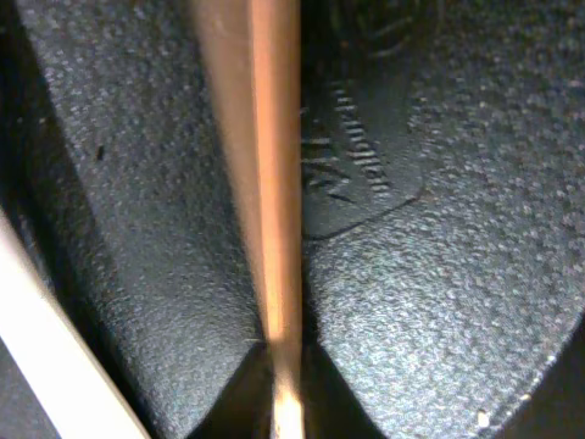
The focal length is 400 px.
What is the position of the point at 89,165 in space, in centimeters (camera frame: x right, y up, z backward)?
(-3.8, 1.0, -7.3)

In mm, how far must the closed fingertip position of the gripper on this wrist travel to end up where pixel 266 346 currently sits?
9

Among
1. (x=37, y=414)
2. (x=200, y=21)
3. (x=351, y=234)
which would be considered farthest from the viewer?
(x=37, y=414)

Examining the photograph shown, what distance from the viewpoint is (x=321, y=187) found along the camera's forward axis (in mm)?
77

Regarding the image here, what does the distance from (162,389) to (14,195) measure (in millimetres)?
59

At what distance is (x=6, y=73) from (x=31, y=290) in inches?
1.71

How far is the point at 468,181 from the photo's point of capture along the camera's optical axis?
0.255 feet

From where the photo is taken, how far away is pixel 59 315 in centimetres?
8.6

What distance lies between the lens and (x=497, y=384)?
0.334 ft

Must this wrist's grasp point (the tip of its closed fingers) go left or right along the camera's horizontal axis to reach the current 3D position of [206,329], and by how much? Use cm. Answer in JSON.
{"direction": "left", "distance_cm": 1.9}

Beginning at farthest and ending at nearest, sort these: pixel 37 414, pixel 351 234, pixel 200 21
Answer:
pixel 37 414 > pixel 351 234 > pixel 200 21

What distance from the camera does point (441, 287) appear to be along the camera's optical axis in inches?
3.49

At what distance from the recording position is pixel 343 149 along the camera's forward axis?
0.074 m

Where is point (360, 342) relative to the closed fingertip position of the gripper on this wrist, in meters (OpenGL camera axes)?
(0.018, 0.005, -0.001)

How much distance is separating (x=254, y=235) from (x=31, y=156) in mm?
44

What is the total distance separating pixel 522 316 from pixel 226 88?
0.083 m

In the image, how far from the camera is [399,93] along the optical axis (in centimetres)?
7.0

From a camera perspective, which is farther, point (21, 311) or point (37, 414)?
point (37, 414)

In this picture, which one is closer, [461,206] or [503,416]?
[461,206]

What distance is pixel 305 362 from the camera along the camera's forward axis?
8.4 centimetres

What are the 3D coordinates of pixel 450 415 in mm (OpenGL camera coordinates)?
(43, -53, -107)

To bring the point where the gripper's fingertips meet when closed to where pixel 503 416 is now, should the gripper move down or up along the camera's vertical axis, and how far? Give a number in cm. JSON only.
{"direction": "down", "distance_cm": 1.9}

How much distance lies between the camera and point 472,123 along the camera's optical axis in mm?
73

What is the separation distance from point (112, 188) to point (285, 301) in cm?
4.2

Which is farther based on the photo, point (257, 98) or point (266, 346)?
point (266, 346)

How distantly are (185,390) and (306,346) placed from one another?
0.123 ft

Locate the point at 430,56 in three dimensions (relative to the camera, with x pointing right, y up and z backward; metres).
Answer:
(0.024, 0.028, -0.068)
